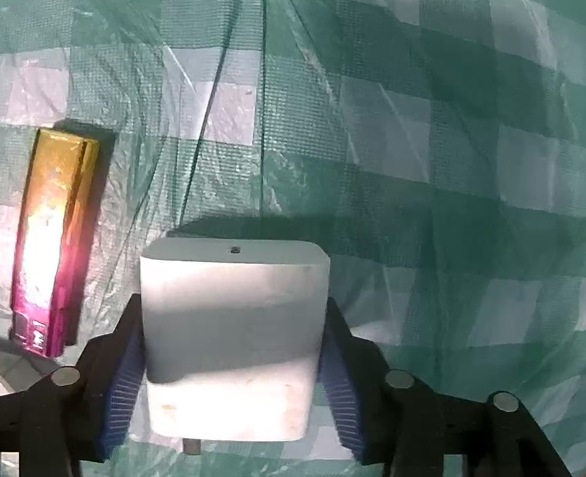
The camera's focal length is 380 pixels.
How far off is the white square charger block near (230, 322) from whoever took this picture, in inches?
3.8 inches
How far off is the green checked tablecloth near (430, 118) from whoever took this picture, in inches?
4.7 inches
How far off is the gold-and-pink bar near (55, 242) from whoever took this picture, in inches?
4.0 inches
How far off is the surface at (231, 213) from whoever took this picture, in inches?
4.6 inches
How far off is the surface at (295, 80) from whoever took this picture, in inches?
4.4 inches
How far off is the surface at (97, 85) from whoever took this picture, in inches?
4.0 inches
